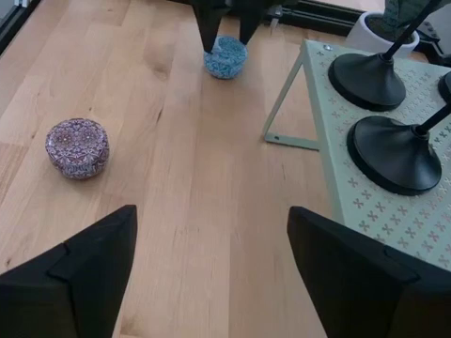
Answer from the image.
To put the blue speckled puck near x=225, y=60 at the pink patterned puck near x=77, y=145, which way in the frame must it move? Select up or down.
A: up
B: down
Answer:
B
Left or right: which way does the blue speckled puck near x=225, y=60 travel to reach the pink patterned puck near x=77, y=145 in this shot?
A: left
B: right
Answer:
A
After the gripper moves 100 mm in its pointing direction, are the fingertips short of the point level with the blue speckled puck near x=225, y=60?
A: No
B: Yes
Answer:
B
